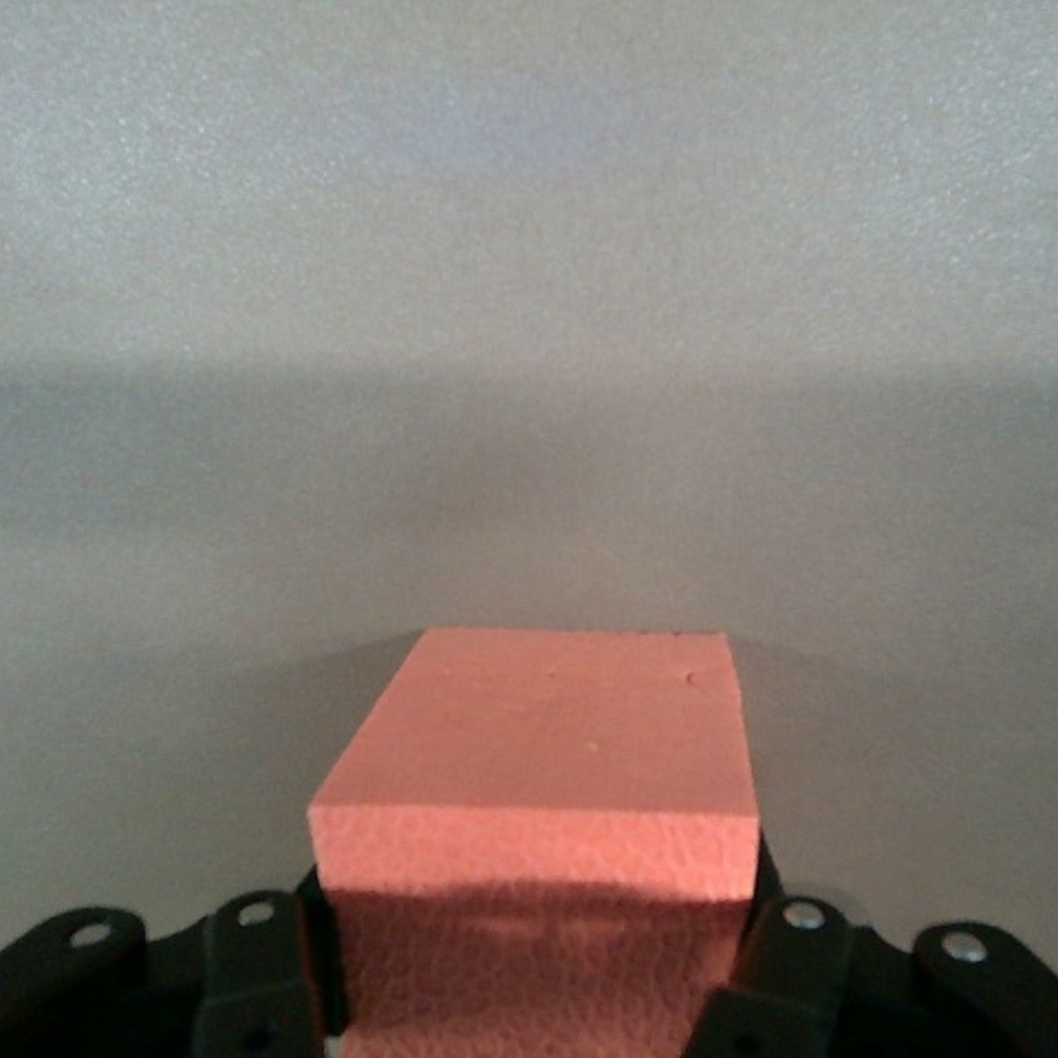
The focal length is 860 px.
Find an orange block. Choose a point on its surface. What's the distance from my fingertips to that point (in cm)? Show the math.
Where the fingertips would meet: pixel (559, 861), depth ~ 16.4 cm
Orange block: pixel (534, 821), depth ~ 11.5 cm
Ahead = object depth - fingertip depth = 11.5 - 16.4 = -4.9 cm
Right of the fingertips ~ 0.0 cm
Down from the fingertips ~ -2.4 cm
Total distance = sqrt(ahead**2 + right**2 + down**2) = sqrt((-4.9)**2 + 0.0**2 + (-2.4)**2) = 5.5 cm
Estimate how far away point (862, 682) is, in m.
0.169
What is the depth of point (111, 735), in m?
0.176
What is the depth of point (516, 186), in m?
0.145
